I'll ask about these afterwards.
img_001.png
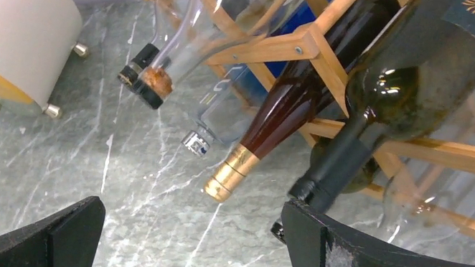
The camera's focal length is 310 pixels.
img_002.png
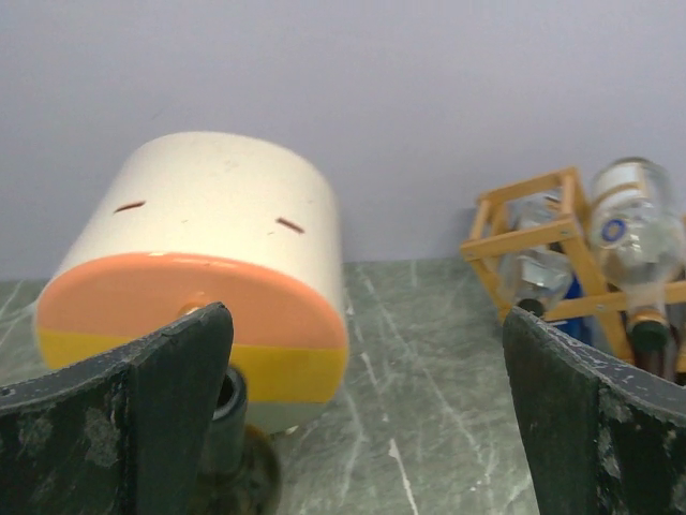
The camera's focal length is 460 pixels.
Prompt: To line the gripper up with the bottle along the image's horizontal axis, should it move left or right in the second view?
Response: right

